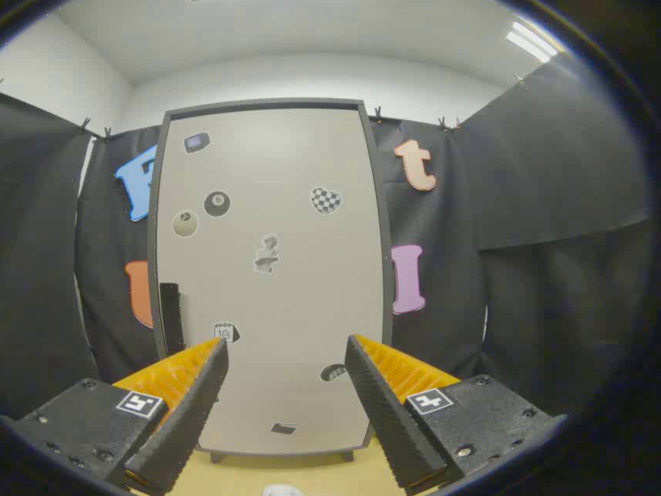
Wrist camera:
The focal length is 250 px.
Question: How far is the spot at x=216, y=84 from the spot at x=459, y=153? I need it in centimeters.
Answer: roughly 160.0 cm

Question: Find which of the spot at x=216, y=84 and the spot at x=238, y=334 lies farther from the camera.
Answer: the spot at x=216, y=84

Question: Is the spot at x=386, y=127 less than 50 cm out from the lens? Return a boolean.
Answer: false

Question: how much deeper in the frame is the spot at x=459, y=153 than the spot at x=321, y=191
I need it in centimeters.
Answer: roughly 60.0 cm

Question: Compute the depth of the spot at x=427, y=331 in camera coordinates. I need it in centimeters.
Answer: roughly 105.6 cm

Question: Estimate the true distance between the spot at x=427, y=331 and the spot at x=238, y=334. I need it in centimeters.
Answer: roughly 97.4 cm

